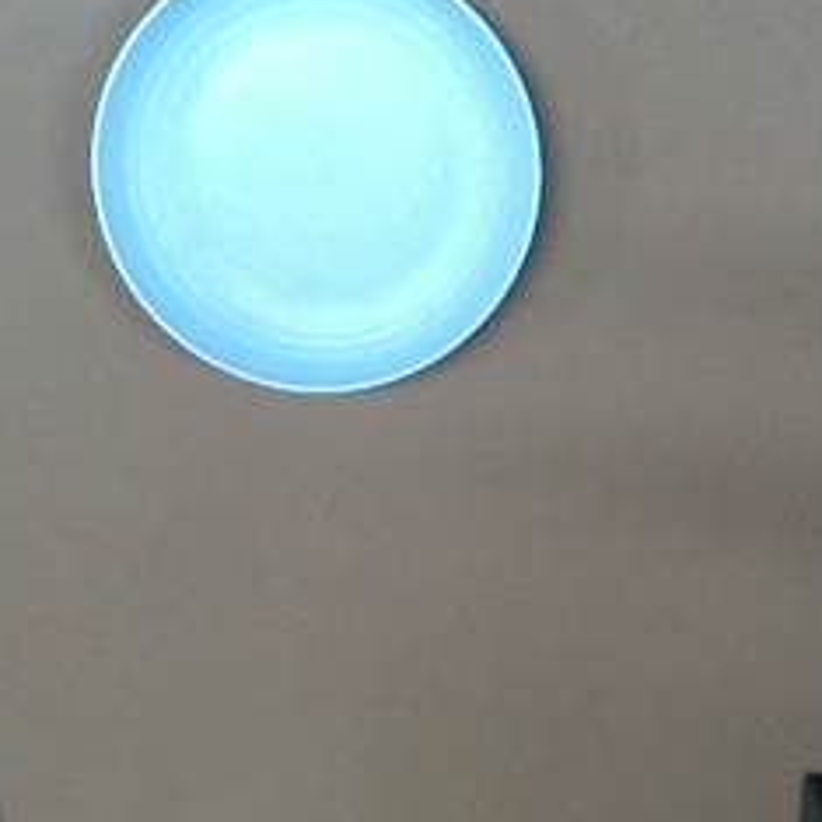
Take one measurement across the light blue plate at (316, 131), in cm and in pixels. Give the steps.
Actual span ≈ 19.8 cm
Opposite edges: (96, 166), (540, 166)
Span in pixels = 540 - 96 = 444 px
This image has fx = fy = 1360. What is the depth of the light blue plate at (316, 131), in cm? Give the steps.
Depth = focal length × actual span / span in pixels = 1360 × 19.8 / 444 = 60.6 cm
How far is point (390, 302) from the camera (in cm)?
62.8
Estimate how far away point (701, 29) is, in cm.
61.0
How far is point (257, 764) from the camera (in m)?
0.693
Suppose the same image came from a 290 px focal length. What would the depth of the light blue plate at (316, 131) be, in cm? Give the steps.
Depth = focal length × actual span / span in pixels = 290 × 19.8 / 444 = 12.9 cm
